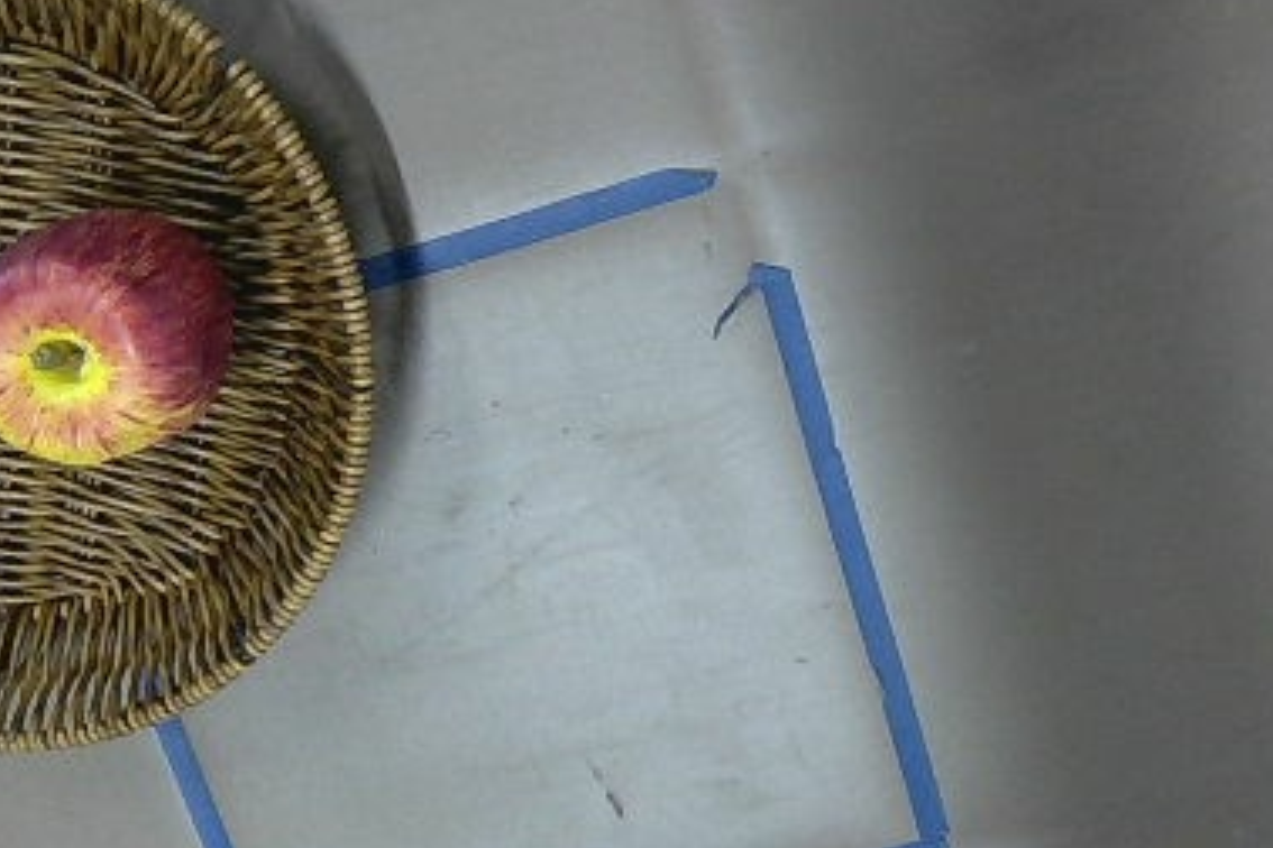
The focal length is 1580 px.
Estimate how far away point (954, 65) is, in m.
0.45
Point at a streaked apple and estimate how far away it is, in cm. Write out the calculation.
Position in the image: (102, 311)
Endpoints: (61, 220), (137, 450)
Apparent size = sqrt((137 - 61)^2 + (450 - 220)^2) = 242 px
Real size: about 6.4 cm
Distance from the camera = focal length * real size / apparent size = 1580 * 6.4 / 242 = 41.8 cm
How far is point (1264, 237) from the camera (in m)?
0.46
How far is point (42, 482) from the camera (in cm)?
49.3
